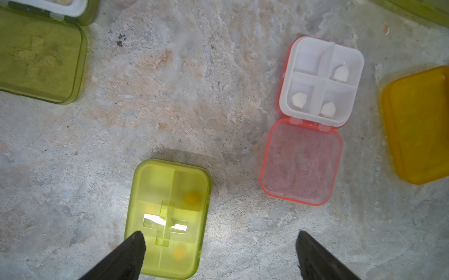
Question: After rotating the image 180 degrees, is the open pink pillbox located at (320,79) on the left or right of the closed yellow-green pillbox located at (167,218)?
Answer: Left.

Question: Does nudging the closed yellow-green pillbox located at (167,218) toward the left edge of the picture mean closing in on the open pink pillbox located at (320,79) sideways?
Answer: No.

Question: If you slide a sheet of paper up over the printed photo from its bottom edge, which of the closed yellow-green pillbox located at (167,218) or the open pink pillbox located at (320,79) gets hidden first?
Answer: The closed yellow-green pillbox.

